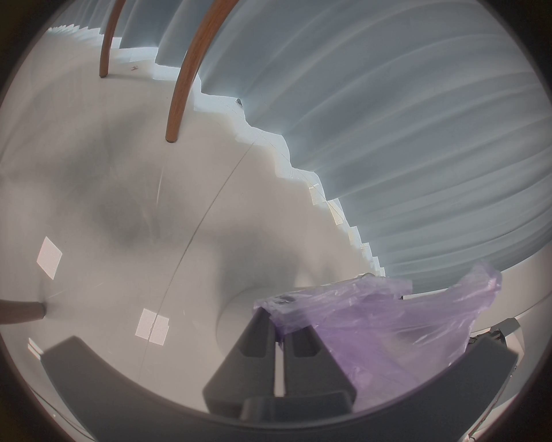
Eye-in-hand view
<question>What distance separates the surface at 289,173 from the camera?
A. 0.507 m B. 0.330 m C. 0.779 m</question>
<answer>A. 0.507 m</answer>
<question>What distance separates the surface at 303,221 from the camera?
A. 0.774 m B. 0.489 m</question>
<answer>B. 0.489 m</answer>
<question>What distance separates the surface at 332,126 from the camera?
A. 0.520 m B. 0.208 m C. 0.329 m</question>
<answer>C. 0.329 m</answer>
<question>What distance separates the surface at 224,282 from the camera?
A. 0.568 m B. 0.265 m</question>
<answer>B. 0.265 m</answer>
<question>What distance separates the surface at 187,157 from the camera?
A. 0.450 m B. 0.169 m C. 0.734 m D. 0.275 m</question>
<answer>D. 0.275 m</answer>
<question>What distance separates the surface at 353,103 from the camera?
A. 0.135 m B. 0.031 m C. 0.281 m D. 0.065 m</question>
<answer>C. 0.281 m</answer>
